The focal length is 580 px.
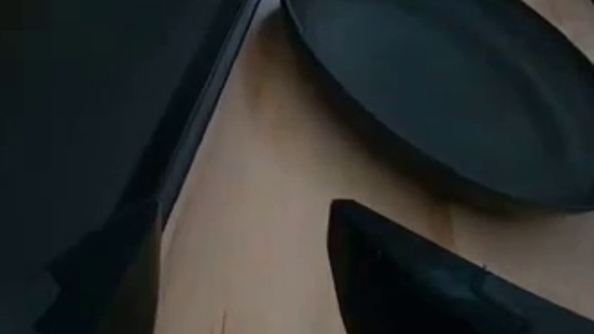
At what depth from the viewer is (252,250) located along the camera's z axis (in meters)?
0.26

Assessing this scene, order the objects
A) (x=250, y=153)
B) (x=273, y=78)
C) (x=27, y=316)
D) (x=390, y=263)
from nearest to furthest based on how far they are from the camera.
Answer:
1. (x=27, y=316)
2. (x=390, y=263)
3. (x=250, y=153)
4. (x=273, y=78)

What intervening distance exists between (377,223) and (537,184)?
311 mm

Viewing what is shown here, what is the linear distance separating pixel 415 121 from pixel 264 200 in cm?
13.4

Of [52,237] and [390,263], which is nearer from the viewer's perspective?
[390,263]

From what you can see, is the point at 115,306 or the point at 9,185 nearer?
the point at 115,306

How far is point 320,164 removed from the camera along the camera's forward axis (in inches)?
12.33

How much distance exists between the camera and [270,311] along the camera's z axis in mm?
244

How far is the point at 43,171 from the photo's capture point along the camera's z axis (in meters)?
0.23

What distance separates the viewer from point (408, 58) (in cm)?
41.7

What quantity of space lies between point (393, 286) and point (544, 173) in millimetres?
336

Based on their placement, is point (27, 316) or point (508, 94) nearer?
point (27, 316)

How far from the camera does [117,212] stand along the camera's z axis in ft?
0.77

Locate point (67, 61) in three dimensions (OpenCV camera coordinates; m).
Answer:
(-0.115, -0.053, 0.276)

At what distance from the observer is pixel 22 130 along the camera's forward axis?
24.0cm

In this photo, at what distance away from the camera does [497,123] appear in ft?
1.34

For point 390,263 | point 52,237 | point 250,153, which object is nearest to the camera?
point 390,263

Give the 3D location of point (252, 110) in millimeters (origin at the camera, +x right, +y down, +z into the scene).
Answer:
(-25, -31, 317)

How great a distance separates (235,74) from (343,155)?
7.5 cm

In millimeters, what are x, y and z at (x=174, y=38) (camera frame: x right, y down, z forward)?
(-70, -73, 322)

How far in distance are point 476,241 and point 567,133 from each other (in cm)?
13.6

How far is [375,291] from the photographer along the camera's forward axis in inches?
3.52

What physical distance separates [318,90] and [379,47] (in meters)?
0.08
